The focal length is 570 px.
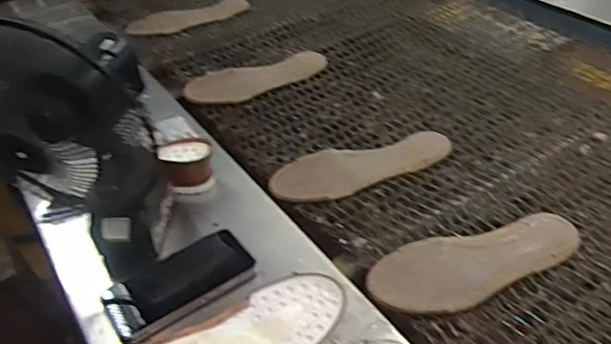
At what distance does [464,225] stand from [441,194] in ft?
0.209

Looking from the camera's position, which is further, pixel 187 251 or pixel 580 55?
pixel 580 55

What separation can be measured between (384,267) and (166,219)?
275 millimetres

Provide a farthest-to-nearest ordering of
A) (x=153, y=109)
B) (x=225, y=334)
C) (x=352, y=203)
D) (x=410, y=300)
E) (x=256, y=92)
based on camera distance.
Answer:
(x=256, y=92)
(x=153, y=109)
(x=352, y=203)
(x=410, y=300)
(x=225, y=334)

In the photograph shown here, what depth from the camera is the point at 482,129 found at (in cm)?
87.5

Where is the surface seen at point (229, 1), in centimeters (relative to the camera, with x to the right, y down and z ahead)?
(-16.6, -37.2, 123.7)

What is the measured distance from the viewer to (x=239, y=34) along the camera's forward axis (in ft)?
3.846

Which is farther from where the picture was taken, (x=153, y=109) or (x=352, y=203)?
(x=153, y=109)

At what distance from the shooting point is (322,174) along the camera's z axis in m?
0.787

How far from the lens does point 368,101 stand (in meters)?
0.976

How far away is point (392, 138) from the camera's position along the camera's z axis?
2.898 ft

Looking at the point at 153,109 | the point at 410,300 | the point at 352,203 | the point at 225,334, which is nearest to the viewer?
the point at 225,334

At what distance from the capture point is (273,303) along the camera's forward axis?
1.924 ft

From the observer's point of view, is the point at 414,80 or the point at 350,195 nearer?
the point at 350,195

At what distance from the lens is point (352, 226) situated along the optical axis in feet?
2.360

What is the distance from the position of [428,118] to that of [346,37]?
331mm

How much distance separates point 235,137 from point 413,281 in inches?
16.26

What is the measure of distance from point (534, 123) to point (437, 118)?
0.480 feet

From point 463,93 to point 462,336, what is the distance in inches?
19.32

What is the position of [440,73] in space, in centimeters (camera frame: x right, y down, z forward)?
(24.1, -17.4, 100.5)

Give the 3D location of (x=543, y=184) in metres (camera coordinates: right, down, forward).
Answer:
(0.321, 0.017, 0.762)

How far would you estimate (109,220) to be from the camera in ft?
2.044

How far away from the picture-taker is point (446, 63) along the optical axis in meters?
1.034
